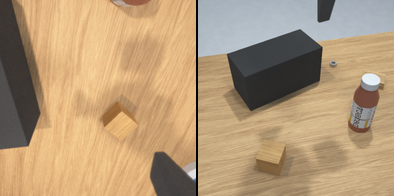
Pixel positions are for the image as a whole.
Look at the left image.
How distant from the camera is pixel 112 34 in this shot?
0.295 metres

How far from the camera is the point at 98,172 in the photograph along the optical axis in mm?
399

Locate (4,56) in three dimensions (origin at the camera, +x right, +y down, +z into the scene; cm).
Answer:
(-10.3, -4.5, 21.4)

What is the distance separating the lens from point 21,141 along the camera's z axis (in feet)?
0.798

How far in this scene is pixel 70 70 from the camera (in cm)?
31.0

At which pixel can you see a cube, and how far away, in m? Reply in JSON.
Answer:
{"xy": [119, 121], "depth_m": 0.309}

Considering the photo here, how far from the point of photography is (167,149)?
389 millimetres

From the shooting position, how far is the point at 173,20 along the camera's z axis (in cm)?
29.7

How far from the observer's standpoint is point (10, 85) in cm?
21.8

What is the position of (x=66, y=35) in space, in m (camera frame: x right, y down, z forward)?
(-0.046, -0.089, 0.290)

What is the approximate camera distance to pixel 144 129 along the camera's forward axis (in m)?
0.366

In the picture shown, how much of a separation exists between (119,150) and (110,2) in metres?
0.253
